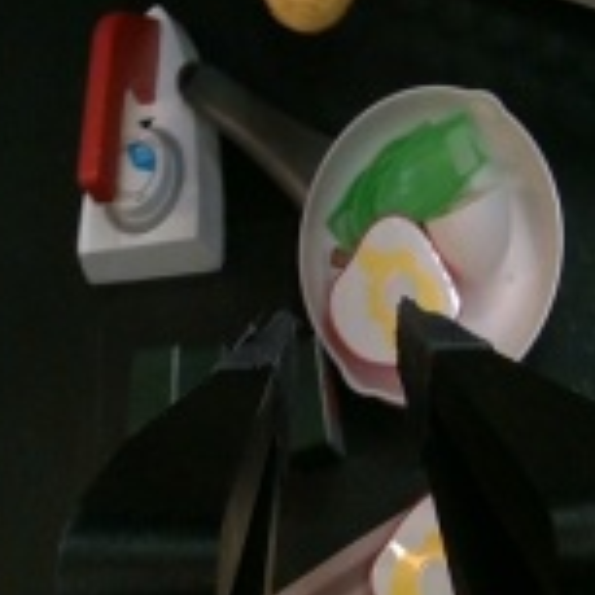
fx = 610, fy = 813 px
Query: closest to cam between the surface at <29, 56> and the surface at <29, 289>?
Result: The surface at <29, 289>
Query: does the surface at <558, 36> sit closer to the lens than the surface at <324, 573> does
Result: No
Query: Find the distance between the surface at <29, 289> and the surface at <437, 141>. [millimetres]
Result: 243 millimetres
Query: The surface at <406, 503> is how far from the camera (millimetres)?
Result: 272 millimetres
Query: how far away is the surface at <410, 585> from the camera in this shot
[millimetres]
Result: 255 millimetres
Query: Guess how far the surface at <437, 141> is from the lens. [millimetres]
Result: 291 millimetres
